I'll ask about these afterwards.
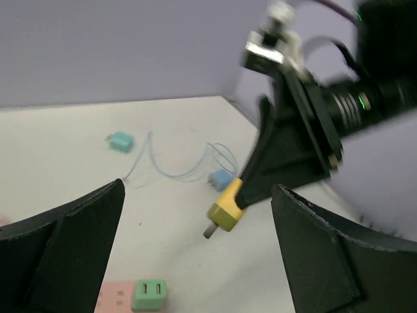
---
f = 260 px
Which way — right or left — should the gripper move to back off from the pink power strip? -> Right.
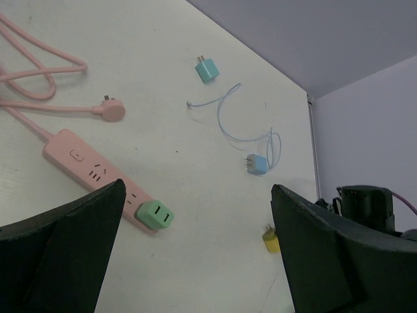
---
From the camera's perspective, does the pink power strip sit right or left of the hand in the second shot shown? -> Left.
